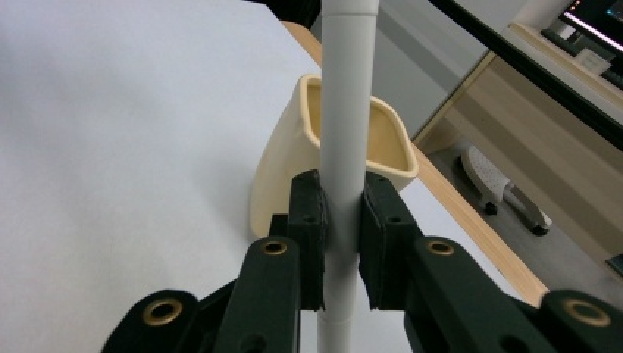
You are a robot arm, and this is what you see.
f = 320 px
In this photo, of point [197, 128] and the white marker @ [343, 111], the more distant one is point [197, 128].
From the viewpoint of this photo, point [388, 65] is 151.1 cm away.
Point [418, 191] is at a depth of 38.3 cm.
